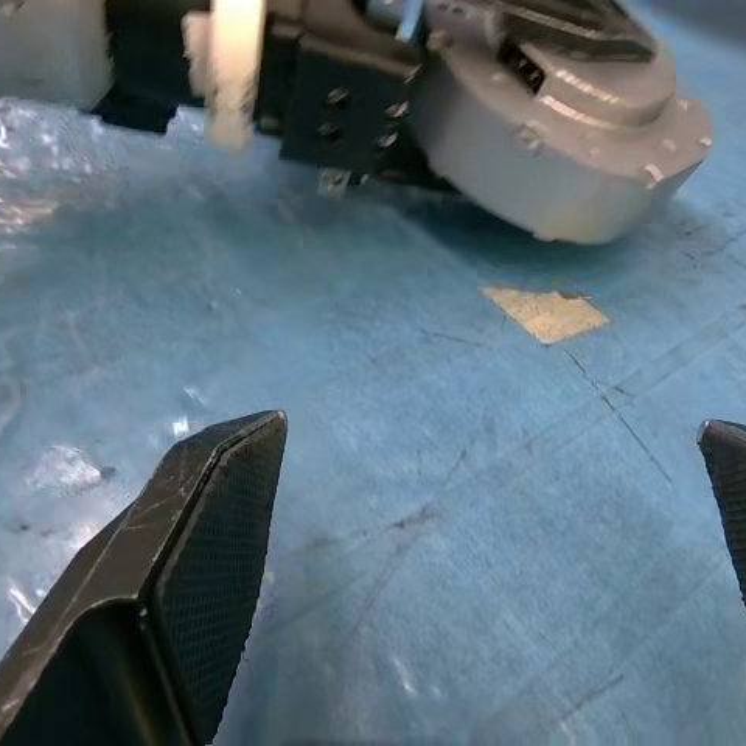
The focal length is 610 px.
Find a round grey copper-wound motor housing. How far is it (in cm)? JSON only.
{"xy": [574, 156], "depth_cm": 15.3}
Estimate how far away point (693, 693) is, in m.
0.109
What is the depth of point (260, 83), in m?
0.141
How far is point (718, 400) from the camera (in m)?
0.160
